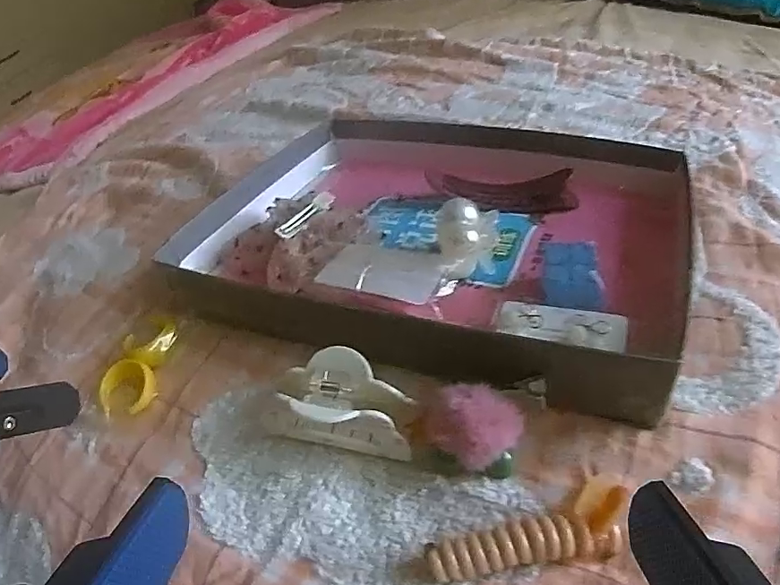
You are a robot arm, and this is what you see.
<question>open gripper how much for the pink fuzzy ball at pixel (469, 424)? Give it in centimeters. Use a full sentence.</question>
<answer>To fit around the pink fuzzy ball at pixel (469, 424), the fingers should spread 4.0 cm.</answer>
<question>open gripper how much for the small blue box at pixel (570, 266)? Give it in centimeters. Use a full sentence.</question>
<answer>To fit around the small blue box at pixel (570, 266), the fingers should spread 3.1 cm.</answer>
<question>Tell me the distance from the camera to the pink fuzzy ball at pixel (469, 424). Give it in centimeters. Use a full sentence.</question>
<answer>The image puts the pink fuzzy ball at pixel (469, 424) at a depth of 22.0 cm.</answer>
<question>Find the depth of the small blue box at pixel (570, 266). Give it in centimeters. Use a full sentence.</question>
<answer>The depth at the small blue box at pixel (570, 266) is 28.0 cm.</answer>
